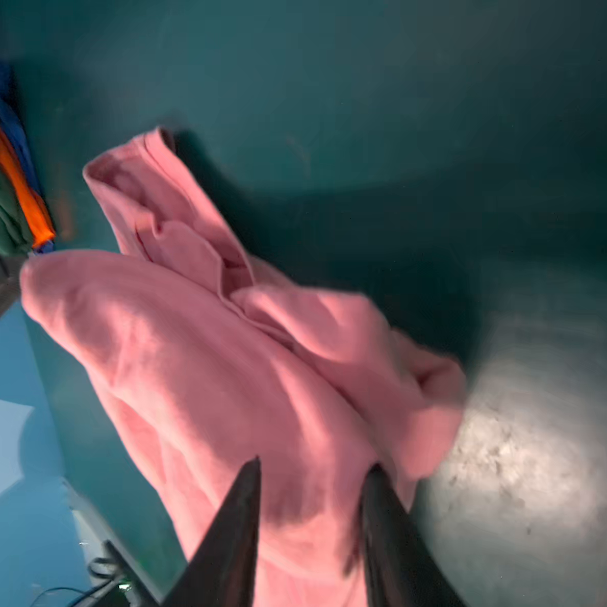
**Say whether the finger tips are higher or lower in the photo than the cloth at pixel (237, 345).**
Lower.

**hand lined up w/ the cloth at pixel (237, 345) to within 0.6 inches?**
No.

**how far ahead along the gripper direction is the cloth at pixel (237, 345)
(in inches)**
1.7

